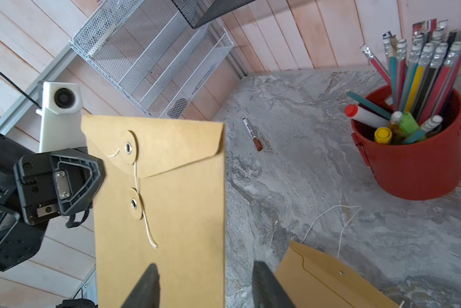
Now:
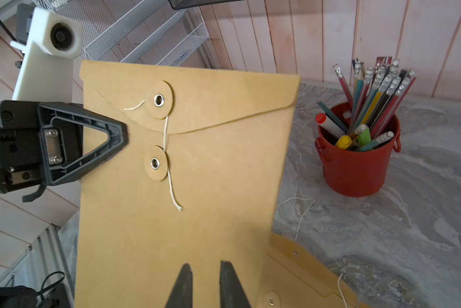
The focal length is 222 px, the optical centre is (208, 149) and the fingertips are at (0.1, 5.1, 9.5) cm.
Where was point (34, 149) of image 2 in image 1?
[51, 188]
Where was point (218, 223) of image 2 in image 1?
[182, 261]
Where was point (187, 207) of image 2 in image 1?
[160, 245]
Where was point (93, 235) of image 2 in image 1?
[105, 264]
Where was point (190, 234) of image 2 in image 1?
[165, 270]
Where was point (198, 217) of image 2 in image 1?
[168, 255]
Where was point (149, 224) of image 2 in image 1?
[138, 258]
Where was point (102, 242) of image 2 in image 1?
[112, 271]
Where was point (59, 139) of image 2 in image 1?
[66, 178]
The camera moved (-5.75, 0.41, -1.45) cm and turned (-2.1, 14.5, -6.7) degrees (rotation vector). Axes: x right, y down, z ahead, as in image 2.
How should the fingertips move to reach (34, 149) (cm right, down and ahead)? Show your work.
Match in image 1: (51, 188)
Lens distortion: small
Without the rotation = (51, 188) rotated by (2.1, -14.5, 6.7) degrees = (-58, 162)
Shift in x = -58 − 34 = -92 px
Pixels from centre = -58 − 208 = -266 px
Depth = (focal length × move right − pixels from centre × move ahead) / shift = (222 × (-5.75) − (-266) × (-1.45)) / (-92) = (-1276.5 − 385.7) / (-92) = -1662.2 / (-92) = 18.1 cm
Right of the camera = (x − centre x) × depth / focal length = (34 − 208) × 18.1 / 222 = -14.2 cm
Down from the camera = (y − centre y) × depth / focal length = (149 − 149) × 18.1 / 222 = 0.0 cm
From the fingertips = (right, down, depth) − fingertips = (-14.2, 0.0, 18.1) − (0.1, 5.1, 9.5) = (-14.3, -5.1, 8.6) cm
Would closing now pinch that exact spot? no
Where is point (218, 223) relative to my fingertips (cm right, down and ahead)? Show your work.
Match in image 1: (182, 261)
Lens distortion: small
Without the rotation = (182, 261) rotated by (2.1, -14.5, 6.7) degrees = (110, 251)
Shift in x = 110 − 218 = -108 px
Pixels from centre = 110 − 208 = -98 px
Depth = (focal length × move right − pixels from centre × move ahead) / shift = (222 × (-5.75) − (-98) × (-1.45)) / (-108) = (-1276.5 − 142.1) / (-108) = -1418.6 / (-108) = 13.1 cm
Right of the camera ≈ 0.6 cm
Down from the camera ≈ 4.1 cm
From the fingertips = (right, down, depth) − fingertips = (0.6, 4.1, 13.1) − (0.1, 5.1, 9.5) = (0.5, -1.0, 3.6) cm
Would closing now pinch that exact spot? no
